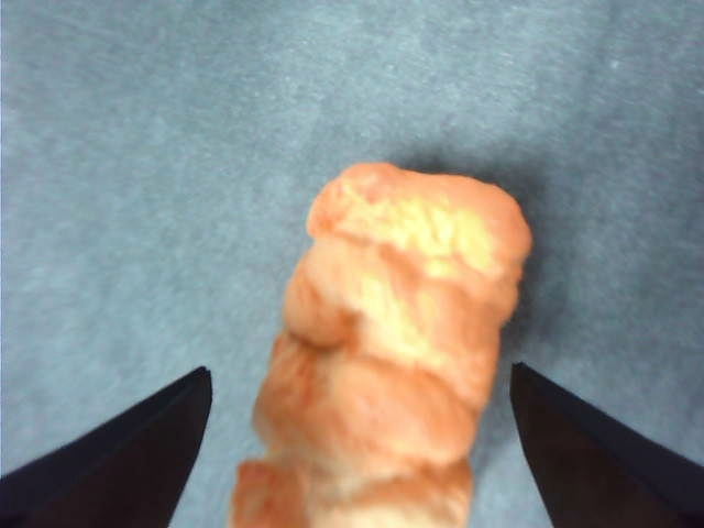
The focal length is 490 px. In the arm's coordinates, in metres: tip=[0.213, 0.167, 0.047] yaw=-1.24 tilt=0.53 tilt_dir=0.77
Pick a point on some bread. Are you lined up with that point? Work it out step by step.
Bread: at (395, 330)
Spot straight below the gripper: (364, 381)
Gap right in the picture ≈ 0.010 m
Gap up in the picture ≈ 0.014 m
Picture right, in the arm's axes = (cos(yaw), sin(yaw)) = (cos(-1.24), sin(-1.24)) = (0.325, -0.946)
Picture up, in the arm's axes = (-sin(yaw), cos(yaw)) = (0.946, 0.325)
Move = gap right × picture right + gap up × picture up = 0.010 × (0.325, -0.946) + 0.014 × (0.946, 0.325) = (0.016, -0.005) m
New position = tip + move = (0.213, 0.167) + (0.016, -0.005) = (0.229, 0.162) m
Distance to move = √(0.016² + (-0.005)²) = 0.017 m
Lined up (within 0.02 m)? 0.017 < 0.02, so yes
